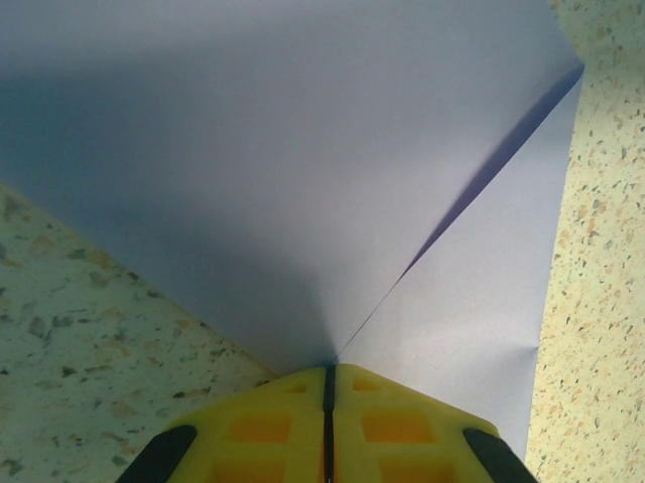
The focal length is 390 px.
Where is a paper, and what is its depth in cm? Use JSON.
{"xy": [267, 158], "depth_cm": 7.2}
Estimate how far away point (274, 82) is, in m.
0.07
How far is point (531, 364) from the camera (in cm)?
12.3
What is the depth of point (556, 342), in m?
0.12
